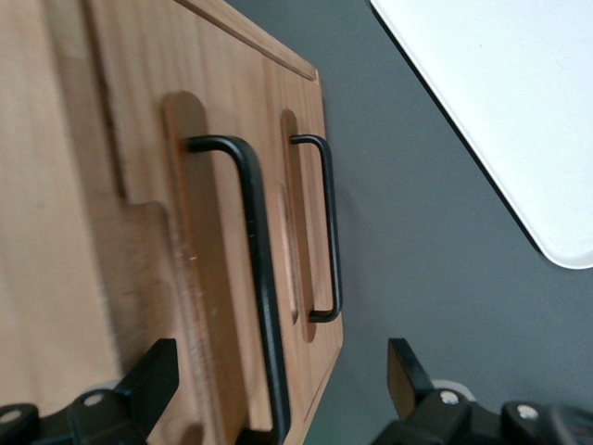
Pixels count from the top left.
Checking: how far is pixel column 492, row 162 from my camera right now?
The camera is 0.375 m from pixel column 492, row 162.
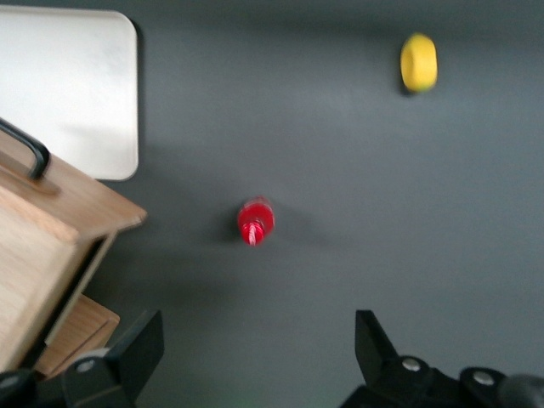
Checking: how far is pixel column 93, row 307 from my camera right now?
The camera is 0.588 m from pixel column 93, row 307.
